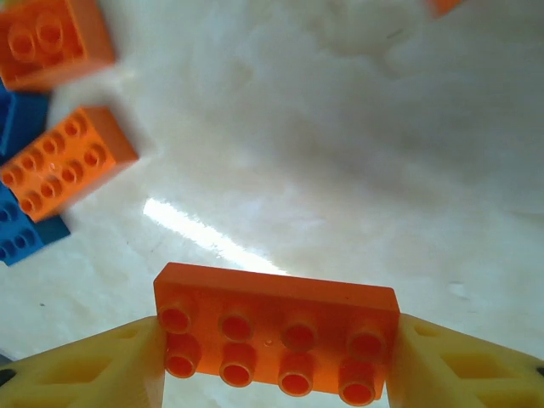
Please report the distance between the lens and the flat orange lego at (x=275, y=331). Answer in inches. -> 3.3
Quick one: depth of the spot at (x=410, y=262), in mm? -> 164
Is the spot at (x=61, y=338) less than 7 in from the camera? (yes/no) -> No
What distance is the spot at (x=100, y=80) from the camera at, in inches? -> 6.7
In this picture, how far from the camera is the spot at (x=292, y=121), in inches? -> 6.2
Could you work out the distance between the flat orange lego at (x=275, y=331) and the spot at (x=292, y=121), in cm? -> 10.3
